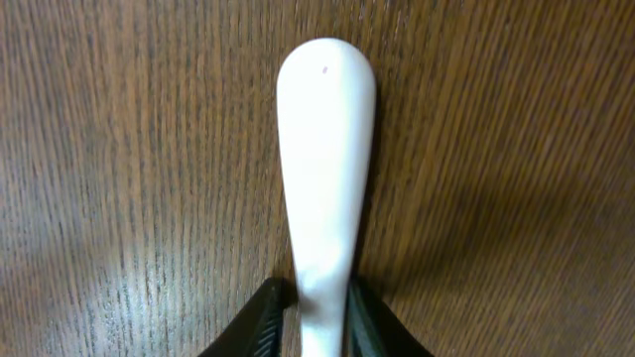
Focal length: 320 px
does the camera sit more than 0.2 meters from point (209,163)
no
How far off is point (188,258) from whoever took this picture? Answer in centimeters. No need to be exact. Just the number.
9
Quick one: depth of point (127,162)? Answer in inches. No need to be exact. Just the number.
3
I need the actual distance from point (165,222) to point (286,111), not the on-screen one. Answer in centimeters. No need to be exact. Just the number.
5
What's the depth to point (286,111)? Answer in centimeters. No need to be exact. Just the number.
8
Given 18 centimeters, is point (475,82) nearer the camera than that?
yes
